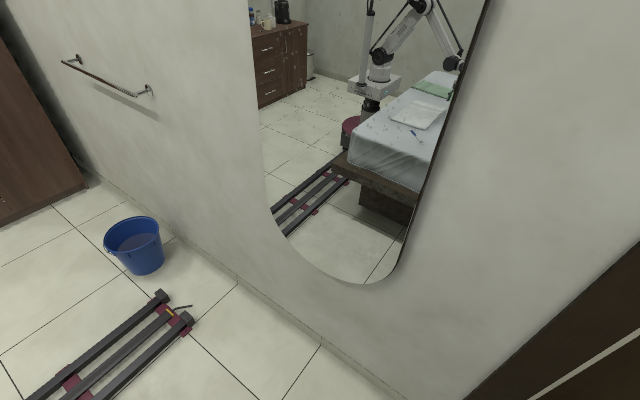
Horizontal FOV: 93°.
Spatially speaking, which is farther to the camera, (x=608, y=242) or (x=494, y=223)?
(x=494, y=223)

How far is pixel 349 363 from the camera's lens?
4.751 ft

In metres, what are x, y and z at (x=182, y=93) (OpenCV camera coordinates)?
(-0.493, -0.382, 1.084)

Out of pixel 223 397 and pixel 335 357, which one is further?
pixel 335 357

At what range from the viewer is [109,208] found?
7.263ft

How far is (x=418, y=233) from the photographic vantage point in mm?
780

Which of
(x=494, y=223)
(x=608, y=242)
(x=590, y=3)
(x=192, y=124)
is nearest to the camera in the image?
(x=590, y=3)

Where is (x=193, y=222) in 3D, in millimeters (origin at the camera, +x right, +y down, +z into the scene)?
(-715, 127, 1710)

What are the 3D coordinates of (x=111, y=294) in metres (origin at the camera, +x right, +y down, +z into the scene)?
(-1.173, 0.531, 1.702)

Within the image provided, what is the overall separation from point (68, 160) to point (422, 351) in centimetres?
254.6

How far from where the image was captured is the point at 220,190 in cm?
130.8

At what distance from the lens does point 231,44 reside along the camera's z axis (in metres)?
0.818

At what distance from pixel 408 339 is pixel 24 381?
1.703 m

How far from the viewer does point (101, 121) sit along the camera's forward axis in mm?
1727

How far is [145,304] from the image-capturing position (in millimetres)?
1666

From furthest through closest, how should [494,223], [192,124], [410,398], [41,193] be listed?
[41,193]
[410,398]
[192,124]
[494,223]

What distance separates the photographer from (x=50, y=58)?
66.05 inches

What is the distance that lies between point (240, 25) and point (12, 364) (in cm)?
184.8

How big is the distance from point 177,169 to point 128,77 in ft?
1.404

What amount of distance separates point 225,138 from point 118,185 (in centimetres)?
163.0

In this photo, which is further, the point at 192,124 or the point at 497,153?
the point at 192,124

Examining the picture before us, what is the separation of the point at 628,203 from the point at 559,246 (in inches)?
5.31

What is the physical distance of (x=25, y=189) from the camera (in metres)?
2.021
